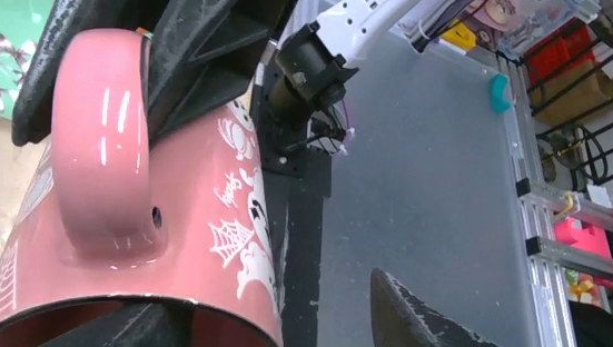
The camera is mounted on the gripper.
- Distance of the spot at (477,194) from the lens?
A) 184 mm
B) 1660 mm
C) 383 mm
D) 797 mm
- D)
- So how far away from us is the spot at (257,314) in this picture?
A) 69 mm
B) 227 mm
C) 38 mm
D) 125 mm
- D)
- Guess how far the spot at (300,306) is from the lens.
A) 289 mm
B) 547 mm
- B)
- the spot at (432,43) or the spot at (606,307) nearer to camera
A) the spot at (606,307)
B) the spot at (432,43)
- B)
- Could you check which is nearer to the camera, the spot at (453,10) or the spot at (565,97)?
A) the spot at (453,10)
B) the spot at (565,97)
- A)
